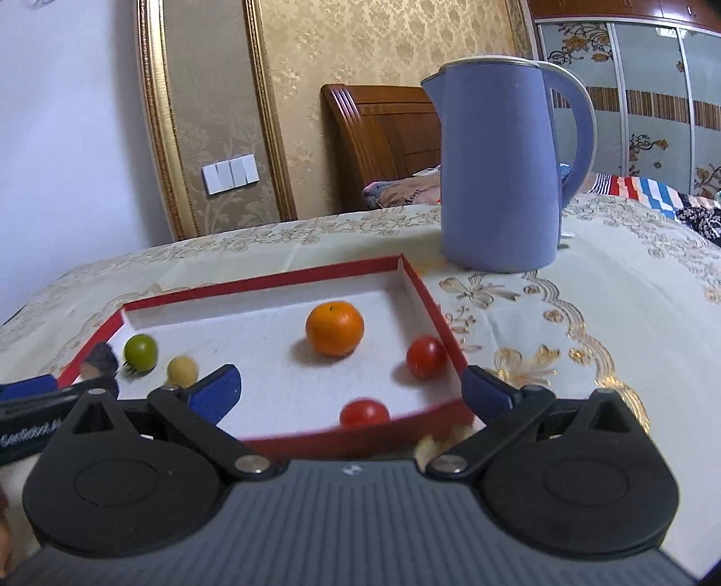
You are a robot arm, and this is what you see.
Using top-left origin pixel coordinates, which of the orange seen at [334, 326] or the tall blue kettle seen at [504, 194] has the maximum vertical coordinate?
the orange
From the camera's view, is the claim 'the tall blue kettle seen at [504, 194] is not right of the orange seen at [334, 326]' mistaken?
yes
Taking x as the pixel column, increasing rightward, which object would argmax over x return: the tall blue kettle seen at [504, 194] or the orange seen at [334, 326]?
the tall blue kettle
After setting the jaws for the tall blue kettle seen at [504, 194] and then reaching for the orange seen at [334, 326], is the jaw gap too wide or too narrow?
too wide
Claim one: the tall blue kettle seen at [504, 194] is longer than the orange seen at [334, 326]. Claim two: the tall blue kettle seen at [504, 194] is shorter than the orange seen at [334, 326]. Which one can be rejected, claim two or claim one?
claim two
